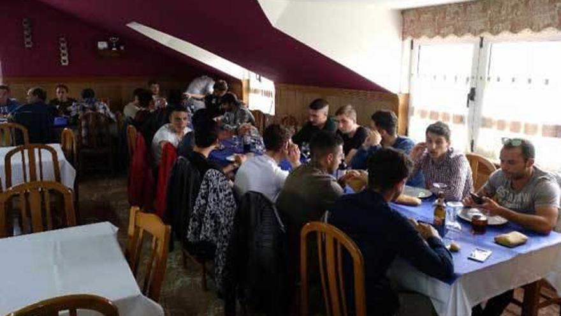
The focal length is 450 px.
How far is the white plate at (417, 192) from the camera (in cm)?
260.7
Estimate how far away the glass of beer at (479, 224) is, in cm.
203.3
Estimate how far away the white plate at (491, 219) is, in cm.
218.9
